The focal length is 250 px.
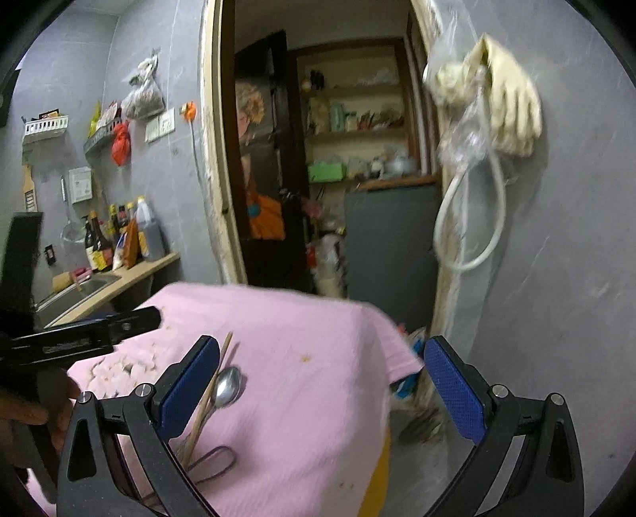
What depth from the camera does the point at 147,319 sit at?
141mm

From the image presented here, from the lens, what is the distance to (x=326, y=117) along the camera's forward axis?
166.5cm

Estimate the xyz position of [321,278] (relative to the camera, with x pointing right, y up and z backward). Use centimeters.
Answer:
(1.6, -6.8, -168.9)

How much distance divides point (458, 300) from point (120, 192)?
1409 millimetres

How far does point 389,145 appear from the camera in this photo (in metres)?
1.680

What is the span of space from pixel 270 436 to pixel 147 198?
0.977m

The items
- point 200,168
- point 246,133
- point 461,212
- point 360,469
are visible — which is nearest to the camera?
point 360,469

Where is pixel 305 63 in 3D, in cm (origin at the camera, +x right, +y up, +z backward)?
(-11.4, 171.8, -152.0)

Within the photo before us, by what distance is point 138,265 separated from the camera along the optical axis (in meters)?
0.749

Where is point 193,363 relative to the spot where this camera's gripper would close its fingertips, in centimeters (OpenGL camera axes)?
(-5.1, -0.1, 4.7)

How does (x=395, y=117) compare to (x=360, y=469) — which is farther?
(x=395, y=117)

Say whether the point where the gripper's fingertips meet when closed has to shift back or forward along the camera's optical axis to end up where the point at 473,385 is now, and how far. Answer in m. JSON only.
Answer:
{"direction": "back", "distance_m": 0.064}

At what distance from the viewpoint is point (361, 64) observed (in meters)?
1.448

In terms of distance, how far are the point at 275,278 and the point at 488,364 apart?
4.779 feet

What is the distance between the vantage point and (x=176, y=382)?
0.069 m

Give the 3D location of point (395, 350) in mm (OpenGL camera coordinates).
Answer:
(131, -141, -393)

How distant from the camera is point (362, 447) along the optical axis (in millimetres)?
200

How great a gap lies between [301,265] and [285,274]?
0.143 m

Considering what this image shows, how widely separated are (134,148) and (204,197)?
467 millimetres

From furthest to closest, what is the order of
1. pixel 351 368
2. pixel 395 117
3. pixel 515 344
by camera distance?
pixel 395 117 → pixel 515 344 → pixel 351 368

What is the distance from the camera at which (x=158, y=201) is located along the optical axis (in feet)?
2.528

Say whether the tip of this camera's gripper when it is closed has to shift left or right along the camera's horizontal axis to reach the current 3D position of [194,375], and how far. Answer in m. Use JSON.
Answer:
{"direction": "left", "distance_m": 0.050}

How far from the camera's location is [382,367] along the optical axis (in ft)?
1.132

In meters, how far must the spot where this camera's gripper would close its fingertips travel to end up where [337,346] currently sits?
0.207

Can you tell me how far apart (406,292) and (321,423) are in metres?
0.933

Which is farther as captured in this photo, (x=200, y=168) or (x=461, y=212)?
(x=200, y=168)

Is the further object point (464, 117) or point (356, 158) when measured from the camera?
point (356, 158)
